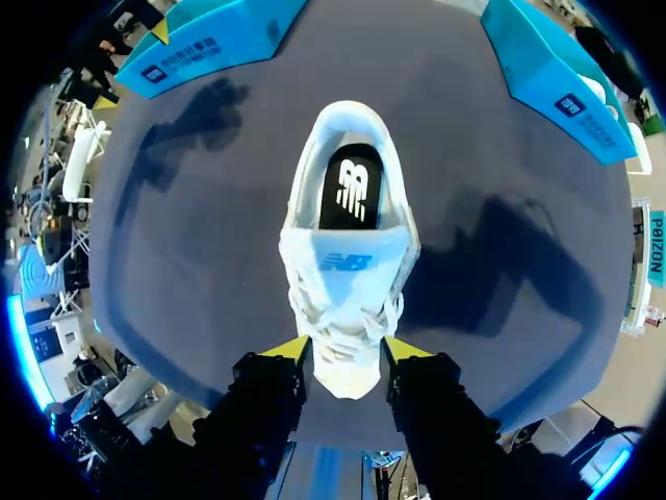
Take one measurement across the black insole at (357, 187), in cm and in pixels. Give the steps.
Real span ≈ 4.7 cm
Edges: (324, 184), (380, 190)
Span in pixels = √((380 - 324)² + (190 - 184)²) = 56 px
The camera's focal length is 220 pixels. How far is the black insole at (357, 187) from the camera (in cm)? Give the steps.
Distance = focal length × real span / span in pixels = 220 × 4.7 / 56 = 18.5 cm
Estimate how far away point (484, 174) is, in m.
0.235
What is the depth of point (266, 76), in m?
0.238
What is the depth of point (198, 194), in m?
0.255
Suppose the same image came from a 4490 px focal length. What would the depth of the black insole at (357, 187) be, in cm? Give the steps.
Distance = focal length × real span / span in pixels = 4490 × 4.7 / 56 = 376.8 cm
